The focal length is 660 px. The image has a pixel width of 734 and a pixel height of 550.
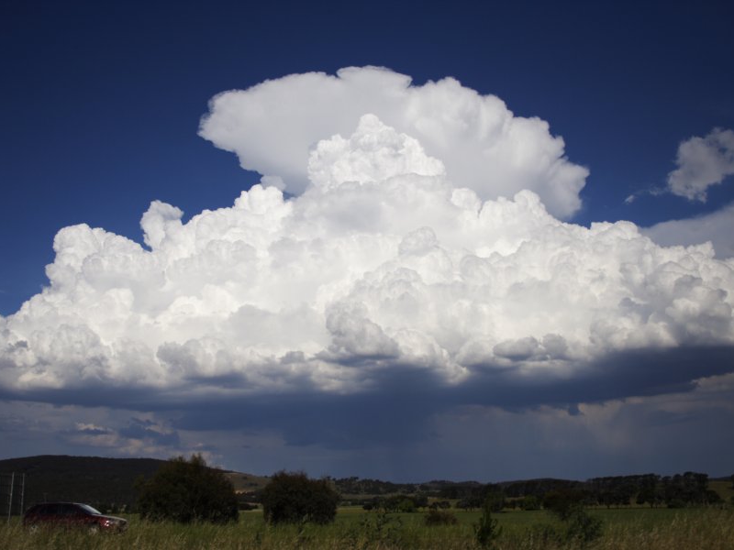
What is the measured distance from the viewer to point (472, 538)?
19.2 m

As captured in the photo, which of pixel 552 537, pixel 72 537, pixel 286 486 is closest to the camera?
pixel 72 537

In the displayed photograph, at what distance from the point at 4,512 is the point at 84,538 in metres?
10.8

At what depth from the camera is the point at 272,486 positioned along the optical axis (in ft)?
226

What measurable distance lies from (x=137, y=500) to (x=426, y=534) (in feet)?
152

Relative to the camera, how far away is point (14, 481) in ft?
83.9

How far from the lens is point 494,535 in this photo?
1852 centimetres

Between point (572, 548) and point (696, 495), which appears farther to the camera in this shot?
point (696, 495)

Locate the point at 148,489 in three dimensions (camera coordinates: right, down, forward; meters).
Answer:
(-19.43, 19.07, 58.32)

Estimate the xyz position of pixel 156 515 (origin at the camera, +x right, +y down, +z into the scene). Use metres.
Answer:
(-16.27, 18.65, 50.77)

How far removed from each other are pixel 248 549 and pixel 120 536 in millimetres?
4178

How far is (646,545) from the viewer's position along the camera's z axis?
58.0 feet

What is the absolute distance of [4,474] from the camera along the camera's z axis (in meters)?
25.2

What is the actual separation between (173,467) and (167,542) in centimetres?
4737

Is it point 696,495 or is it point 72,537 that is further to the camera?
point 696,495

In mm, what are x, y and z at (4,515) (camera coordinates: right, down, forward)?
(-14197, 9443, 25566)

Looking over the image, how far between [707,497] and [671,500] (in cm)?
1797

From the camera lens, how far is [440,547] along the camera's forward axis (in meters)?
18.6

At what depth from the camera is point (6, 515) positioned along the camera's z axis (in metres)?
24.9

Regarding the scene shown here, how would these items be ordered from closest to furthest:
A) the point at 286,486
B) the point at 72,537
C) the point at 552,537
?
the point at 72,537, the point at 552,537, the point at 286,486

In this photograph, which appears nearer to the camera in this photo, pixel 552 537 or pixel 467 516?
pixel 552 537

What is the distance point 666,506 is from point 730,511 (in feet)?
180

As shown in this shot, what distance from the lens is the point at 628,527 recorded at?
70.6 ft
